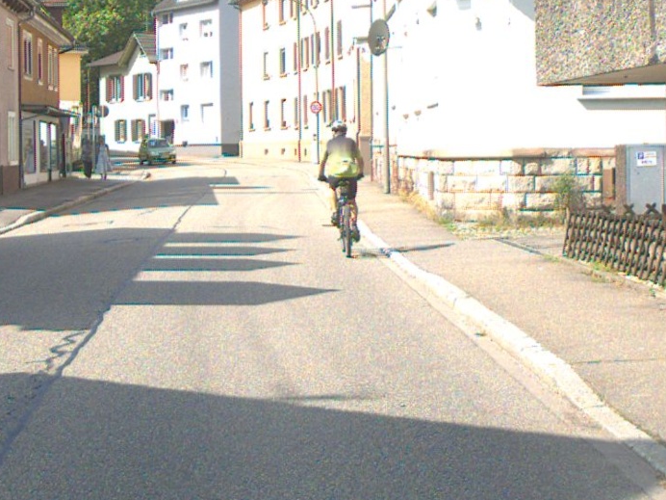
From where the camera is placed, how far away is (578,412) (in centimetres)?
905

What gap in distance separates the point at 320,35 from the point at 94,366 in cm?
6576

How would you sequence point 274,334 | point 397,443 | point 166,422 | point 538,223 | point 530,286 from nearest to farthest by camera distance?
point 397,443, point 166,422, point 274,334, point 530,286, point 538,223

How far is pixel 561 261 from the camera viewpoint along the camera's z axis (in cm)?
1804

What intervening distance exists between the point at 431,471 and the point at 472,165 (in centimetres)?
1946

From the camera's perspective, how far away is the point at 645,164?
2295cm

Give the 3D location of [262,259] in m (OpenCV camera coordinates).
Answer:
(-0.94, 0.12, 20.69)

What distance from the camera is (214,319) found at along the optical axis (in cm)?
1369

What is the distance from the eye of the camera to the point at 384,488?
23.1 ft

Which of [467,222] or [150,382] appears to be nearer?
[150,382]

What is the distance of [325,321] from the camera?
13.5 meters

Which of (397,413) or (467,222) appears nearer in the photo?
(397,413)

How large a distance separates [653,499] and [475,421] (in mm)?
1932

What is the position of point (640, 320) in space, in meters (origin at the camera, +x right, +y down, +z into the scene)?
(2.41, 0.52, 12.33)

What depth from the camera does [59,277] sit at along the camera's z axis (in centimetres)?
1833

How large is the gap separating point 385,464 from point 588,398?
87.0 inches

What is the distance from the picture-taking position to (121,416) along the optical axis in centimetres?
887

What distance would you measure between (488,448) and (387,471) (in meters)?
0.83

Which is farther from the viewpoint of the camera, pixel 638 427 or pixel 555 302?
pixel 555 302

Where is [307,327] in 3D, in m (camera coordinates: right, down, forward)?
(-0.21, 0.61, 13.13)

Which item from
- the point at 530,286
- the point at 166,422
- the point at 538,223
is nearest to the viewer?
the point at 166,422

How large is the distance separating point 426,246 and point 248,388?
41.3 ft

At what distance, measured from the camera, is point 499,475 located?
7381mm
